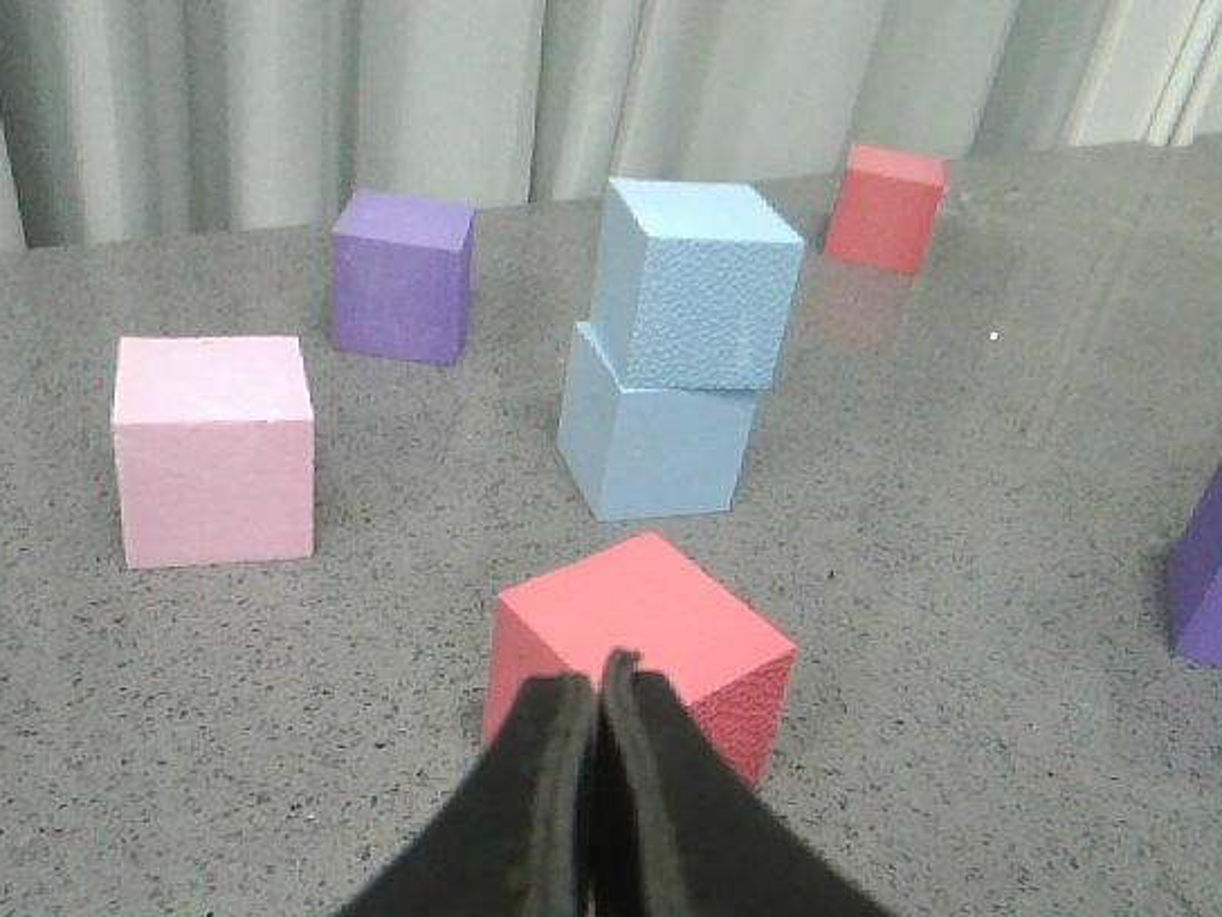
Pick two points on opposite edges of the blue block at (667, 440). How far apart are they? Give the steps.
Actual size ≈ 7.8 cm
Opposite edges: (562, 412), (740, 460)
Apparent size = √((740 - 562)² + (460 - 412)²) = 184 px
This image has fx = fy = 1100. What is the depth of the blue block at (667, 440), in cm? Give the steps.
Distance from the camera = focal length · actual size / apparent size = 1100 · 7.8 / 184 = 46.6 cm
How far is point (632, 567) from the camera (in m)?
0.325
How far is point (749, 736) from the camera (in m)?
0.316
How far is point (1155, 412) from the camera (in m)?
0.596
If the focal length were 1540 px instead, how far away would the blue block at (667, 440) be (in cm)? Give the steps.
Distance from the camera = focal length · actual size / apparent size = 1540 · 7.8 / 184 = 65.3 cm
